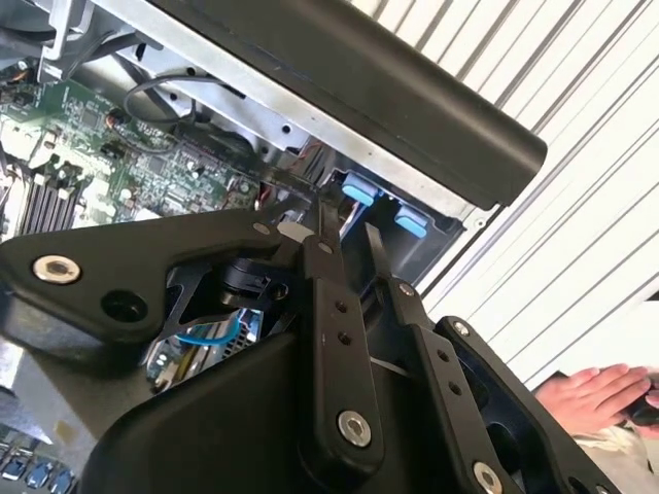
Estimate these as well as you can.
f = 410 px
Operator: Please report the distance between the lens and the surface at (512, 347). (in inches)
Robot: 17 in
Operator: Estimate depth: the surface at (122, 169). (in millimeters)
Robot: 342 mm
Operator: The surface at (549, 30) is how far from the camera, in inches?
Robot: 11 in
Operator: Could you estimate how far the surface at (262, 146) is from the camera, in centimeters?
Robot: 33 cm
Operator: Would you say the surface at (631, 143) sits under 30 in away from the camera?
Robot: yes
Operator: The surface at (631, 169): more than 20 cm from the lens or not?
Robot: yes
